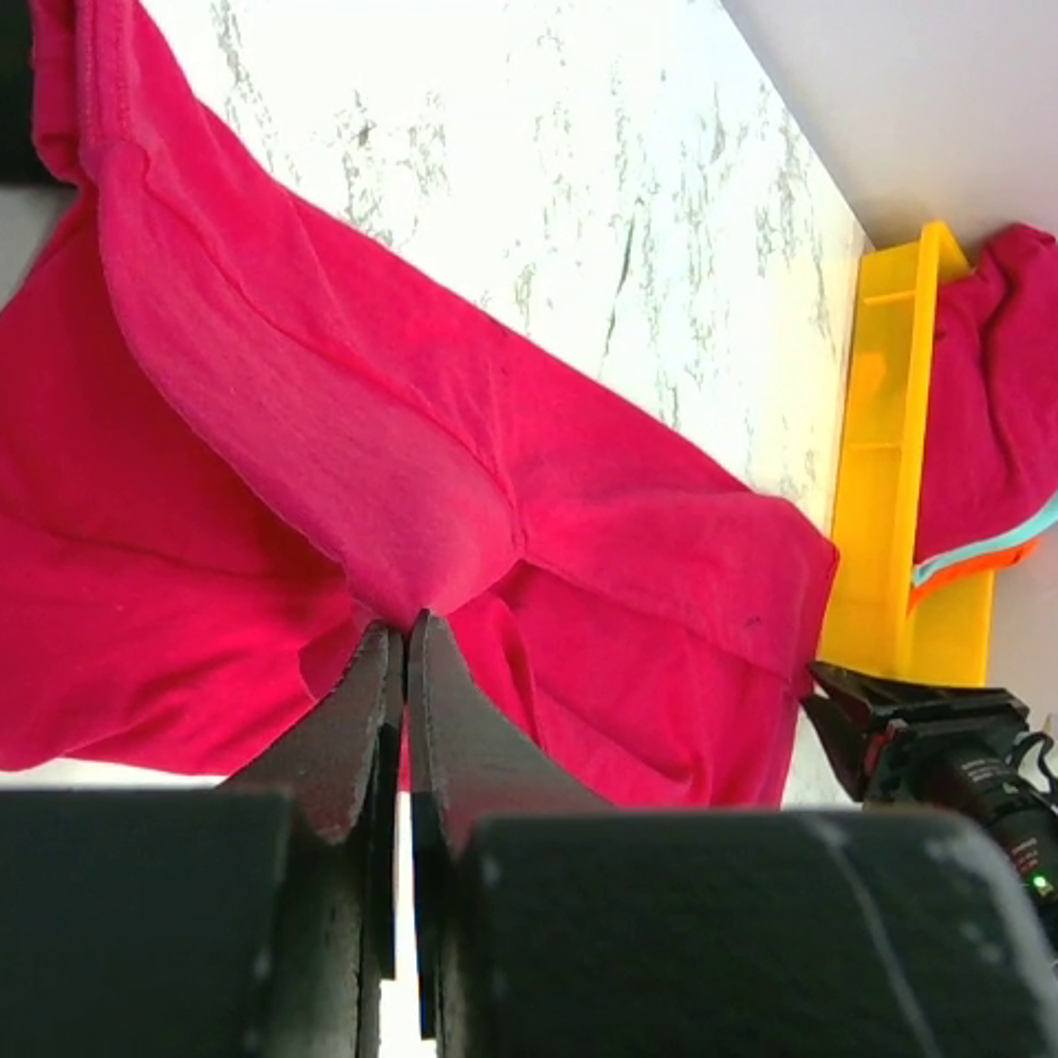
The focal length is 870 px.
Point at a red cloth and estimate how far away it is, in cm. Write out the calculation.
Position in the image: (1012, 424)
Endpoints: (1004, 531), (1031, 228)
Span in pixels = √((1031 − 1004)² + (531 − 228)²) = 304 px
Physical span ≈ 24.7 cm
Distance = focal length × physical span / span in pixels = 870 × 24.7 / 304 = 70.7 cm
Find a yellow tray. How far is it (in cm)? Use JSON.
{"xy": [935, 644], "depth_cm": 80.2}
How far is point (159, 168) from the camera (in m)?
0.25
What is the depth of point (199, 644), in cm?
29.3
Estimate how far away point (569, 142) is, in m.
0.44
